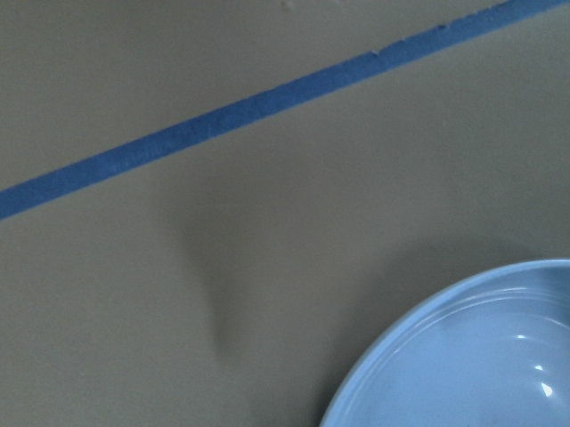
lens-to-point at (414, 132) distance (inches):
7.0
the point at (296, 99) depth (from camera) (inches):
6.6
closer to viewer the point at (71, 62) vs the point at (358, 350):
point at (71, 62)
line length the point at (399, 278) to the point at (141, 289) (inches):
4.3
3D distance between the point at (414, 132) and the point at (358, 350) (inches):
3.9
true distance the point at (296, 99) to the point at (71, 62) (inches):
3.4
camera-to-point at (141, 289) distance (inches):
6.5
